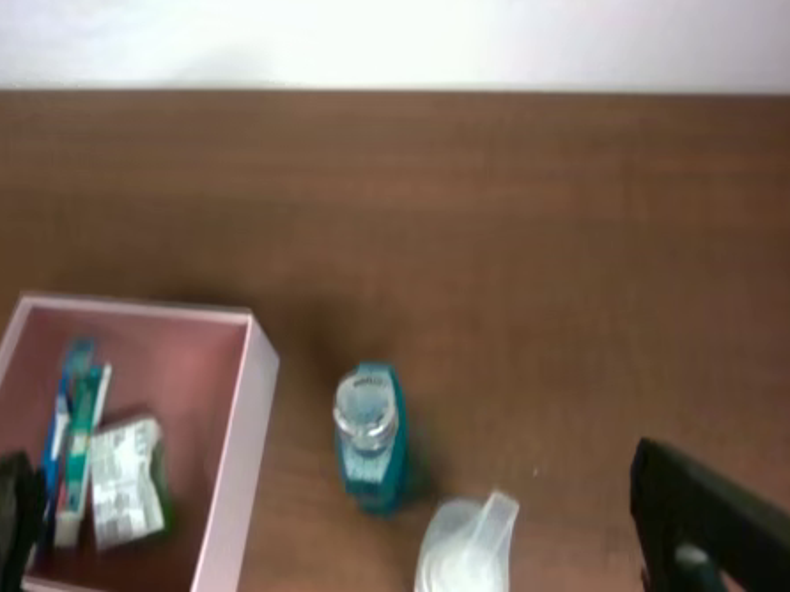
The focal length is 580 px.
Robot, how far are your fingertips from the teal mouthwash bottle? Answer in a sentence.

From the fingertips, the distance to the teal mouthwash bottle comes to 19.2 centimeters.

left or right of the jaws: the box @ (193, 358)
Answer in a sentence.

To center on the box, the arm must translate left.

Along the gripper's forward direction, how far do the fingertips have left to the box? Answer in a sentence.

Only counting the approach direction, the box is forward of the fingertip plane by 35.2 centimeters.

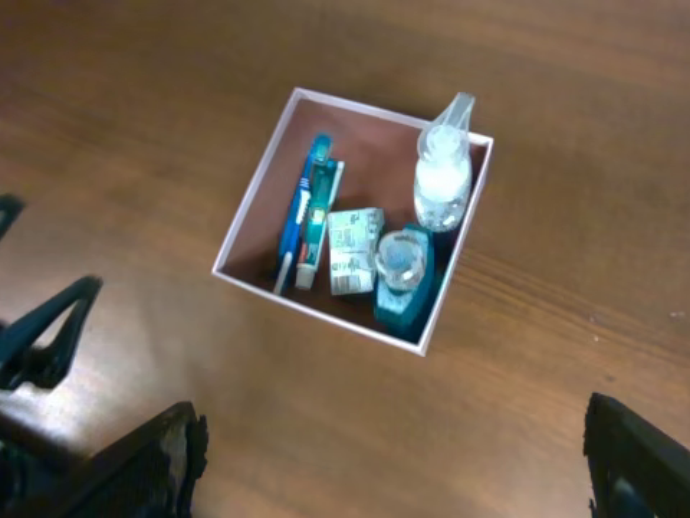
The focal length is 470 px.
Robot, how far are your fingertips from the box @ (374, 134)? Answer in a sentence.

From the fingertips, the distance to the box comes to 40.4 centimeters.

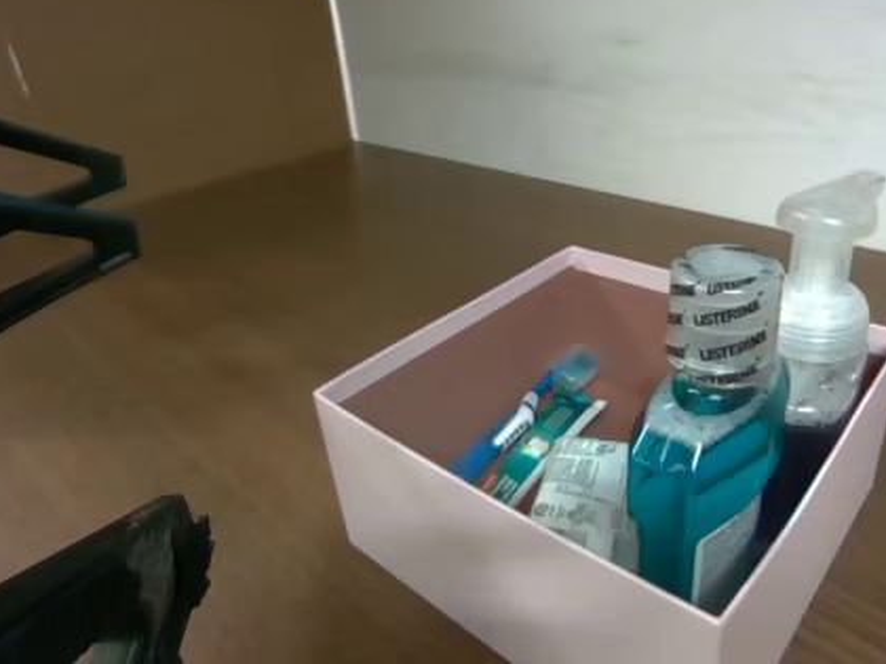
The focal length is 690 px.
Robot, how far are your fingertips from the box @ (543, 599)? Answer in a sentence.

From the fingertips, the distance to the box @ (543, 599) comes to 16.1 centimeters.

